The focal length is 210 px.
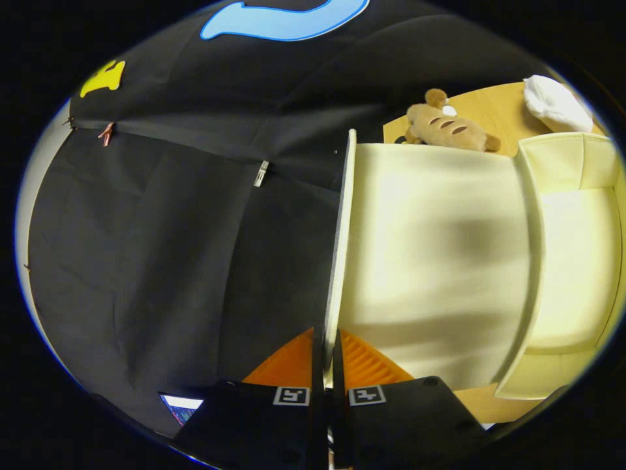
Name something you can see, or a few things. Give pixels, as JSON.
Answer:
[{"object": "storage box lid", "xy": [428, 261]}]

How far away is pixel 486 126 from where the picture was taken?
0.269 metres

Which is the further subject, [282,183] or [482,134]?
[282,183]

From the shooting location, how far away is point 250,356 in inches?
24.09

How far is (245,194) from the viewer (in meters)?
0.716

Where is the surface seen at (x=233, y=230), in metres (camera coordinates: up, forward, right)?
(0.020, 0.678, -0.266)

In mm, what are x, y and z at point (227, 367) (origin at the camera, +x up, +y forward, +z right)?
(-518, 564, -311)

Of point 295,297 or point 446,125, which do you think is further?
point 295,297

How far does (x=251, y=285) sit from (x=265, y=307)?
97 mm

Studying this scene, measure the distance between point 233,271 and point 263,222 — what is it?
8.63 inches

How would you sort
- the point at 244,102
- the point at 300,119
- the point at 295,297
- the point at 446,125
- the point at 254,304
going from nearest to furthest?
the point at 446,125, the point at 244,102, the point at 300,119, the point at 254,304, the point at 295,297

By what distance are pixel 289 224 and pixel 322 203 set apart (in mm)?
176

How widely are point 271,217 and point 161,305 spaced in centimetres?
51.8

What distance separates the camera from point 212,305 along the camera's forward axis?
0.597 m

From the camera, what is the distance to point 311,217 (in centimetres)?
82.2

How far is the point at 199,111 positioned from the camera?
524 millimetres

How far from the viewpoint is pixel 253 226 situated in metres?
0.714

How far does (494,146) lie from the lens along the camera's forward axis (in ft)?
0.778
